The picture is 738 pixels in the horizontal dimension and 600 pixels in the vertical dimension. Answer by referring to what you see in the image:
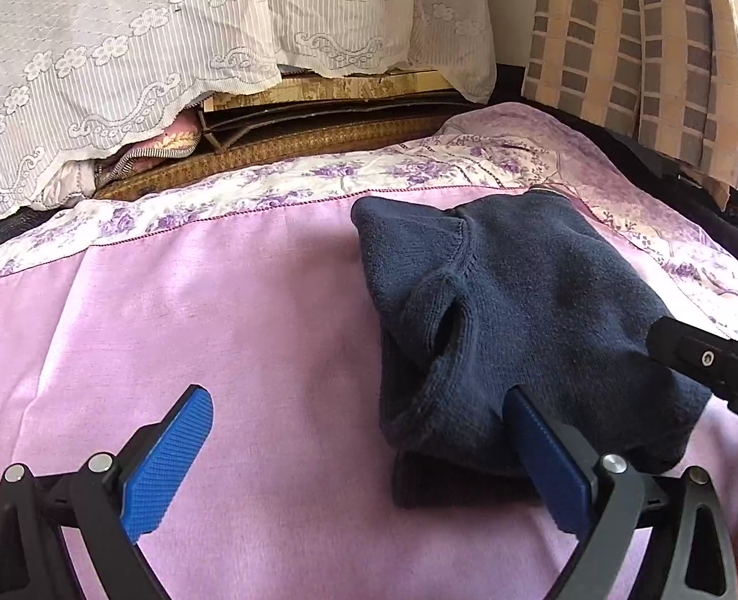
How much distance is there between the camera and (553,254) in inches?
6.58

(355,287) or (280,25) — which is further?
(280,25)

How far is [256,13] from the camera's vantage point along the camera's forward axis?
1.064 feet

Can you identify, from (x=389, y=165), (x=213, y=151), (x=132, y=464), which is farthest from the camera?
(x=213, y=151)

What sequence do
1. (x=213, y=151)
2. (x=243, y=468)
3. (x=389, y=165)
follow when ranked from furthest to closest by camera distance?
(x=213, y=151) > (x=389, y=165) > (x=243, y=468)

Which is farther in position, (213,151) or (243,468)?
(213,151)

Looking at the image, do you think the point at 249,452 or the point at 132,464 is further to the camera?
the point at 249,452

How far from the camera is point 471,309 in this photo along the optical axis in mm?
123

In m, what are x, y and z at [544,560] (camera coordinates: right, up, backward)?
(0.065, -0.095, -0.091)

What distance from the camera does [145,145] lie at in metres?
0.385

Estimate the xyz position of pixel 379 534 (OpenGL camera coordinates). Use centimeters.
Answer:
(0.4, -8.3, -10.6)

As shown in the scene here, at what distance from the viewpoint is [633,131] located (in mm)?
373

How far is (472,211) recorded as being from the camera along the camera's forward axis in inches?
8.67

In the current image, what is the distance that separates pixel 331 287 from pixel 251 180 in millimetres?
174

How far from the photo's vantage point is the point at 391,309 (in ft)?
0.451

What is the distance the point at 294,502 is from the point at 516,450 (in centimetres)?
8.1

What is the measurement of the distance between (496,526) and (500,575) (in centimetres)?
2.0

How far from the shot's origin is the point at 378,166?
33.6 cm

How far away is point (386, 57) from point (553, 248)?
0.478 metres

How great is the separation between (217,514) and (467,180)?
12.92 inches

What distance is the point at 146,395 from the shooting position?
149mm

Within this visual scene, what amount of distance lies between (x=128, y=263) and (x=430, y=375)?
245 millimetres

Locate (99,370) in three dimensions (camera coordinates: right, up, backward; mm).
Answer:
(-154, -42, -158)
